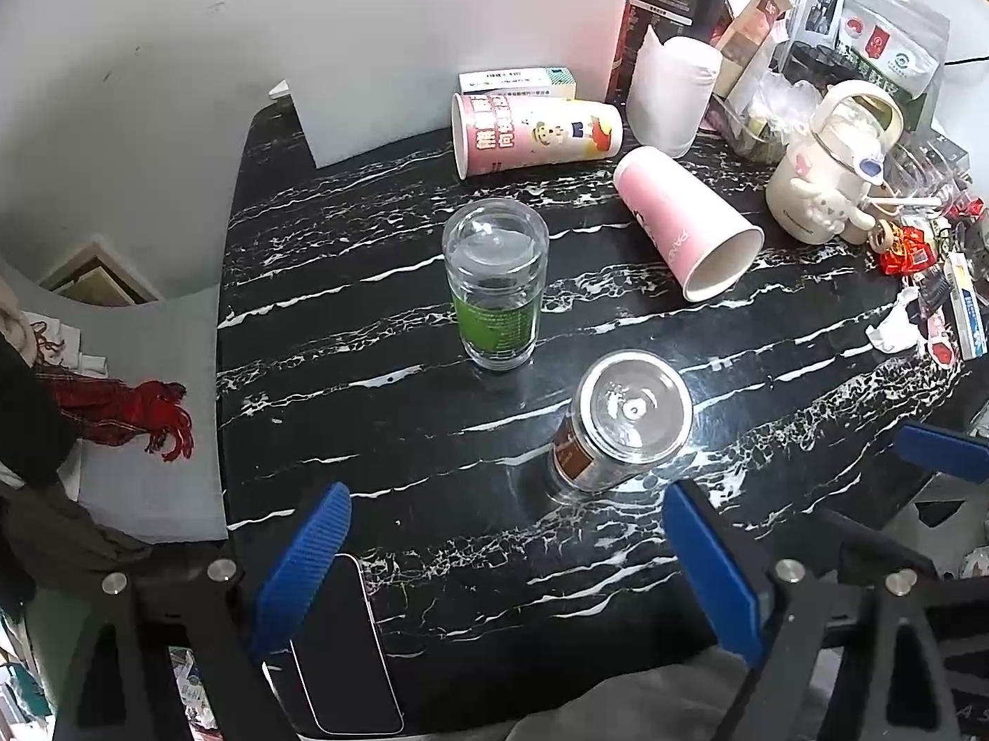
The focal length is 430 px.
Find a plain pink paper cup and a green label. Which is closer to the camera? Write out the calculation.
Plain pink paper cup: pixel (687, 220), depth ≈ 32.0 cm
Green label: pixel (497, 326), depth ≈ 27.3 cm
Depths: 27.3 < 32.0
Closer to the camera: green label
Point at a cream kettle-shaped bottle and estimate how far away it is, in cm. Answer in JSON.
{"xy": [828, 167], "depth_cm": 30.5}
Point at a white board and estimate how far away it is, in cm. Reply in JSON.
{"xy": [445, 28], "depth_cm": 34.0}
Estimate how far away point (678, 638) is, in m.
0.259
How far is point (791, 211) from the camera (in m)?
0.373
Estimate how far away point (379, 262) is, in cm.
38.9
